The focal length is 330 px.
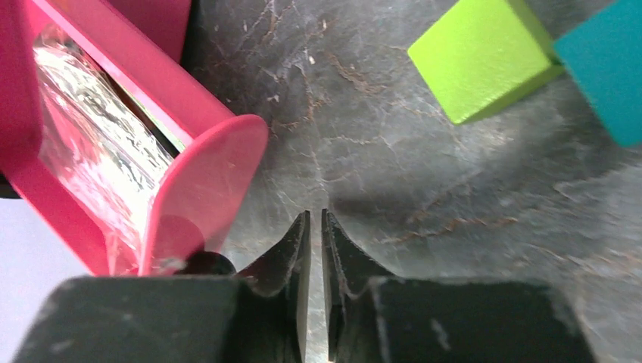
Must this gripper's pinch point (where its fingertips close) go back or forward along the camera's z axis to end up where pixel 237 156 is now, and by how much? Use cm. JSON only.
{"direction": "back", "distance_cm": 3.5}

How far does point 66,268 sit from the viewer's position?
547 mm

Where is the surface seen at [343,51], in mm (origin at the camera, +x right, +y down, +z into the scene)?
(10, -53, 133)

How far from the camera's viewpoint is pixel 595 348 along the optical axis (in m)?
0.09

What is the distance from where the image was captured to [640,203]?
8.0 cm

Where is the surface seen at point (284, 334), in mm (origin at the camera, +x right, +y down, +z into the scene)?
(-6, 26, 56)

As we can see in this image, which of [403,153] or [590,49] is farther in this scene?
[403,153]

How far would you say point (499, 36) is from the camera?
7.2cm

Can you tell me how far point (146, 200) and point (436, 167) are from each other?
12.9cm

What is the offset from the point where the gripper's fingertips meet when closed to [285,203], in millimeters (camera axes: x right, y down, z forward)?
(-17, -5, 34)

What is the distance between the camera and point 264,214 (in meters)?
0.20

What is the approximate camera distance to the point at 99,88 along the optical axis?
128 millimetres

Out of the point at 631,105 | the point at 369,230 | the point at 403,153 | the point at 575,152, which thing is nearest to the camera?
the point at 631,105

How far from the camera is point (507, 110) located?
9.6 cm

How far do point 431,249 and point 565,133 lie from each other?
0.06 metres

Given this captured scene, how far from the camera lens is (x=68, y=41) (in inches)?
4.89

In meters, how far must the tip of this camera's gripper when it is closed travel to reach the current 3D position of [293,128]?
0.05

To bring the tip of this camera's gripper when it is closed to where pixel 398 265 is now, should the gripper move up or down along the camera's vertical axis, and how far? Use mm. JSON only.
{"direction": "down", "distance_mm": 18}

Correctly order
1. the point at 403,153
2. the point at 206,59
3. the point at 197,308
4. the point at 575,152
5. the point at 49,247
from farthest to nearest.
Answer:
1. the point at 49,247
2. the point at 206,59
3. the point at 403,153
4. the point at 575,152
5. the point at 197,308

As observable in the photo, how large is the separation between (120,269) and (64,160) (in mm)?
75

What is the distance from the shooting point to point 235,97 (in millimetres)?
195

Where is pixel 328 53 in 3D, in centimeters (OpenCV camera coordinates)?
(0.4, -5.5, 13.8)

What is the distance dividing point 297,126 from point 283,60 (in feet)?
0.11

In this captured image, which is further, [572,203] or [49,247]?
[49,247]

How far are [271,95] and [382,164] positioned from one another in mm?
75
